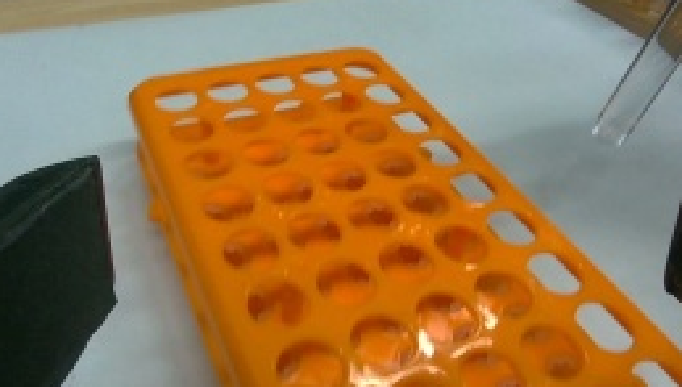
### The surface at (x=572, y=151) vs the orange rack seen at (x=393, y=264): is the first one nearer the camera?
no

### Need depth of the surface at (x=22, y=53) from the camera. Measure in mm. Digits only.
335

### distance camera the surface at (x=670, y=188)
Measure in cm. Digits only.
31.7

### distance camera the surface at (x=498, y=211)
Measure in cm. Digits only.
21.5

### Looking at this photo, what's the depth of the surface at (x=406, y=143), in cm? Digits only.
23.5

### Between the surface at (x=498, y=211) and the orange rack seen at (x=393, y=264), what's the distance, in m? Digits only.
0.051

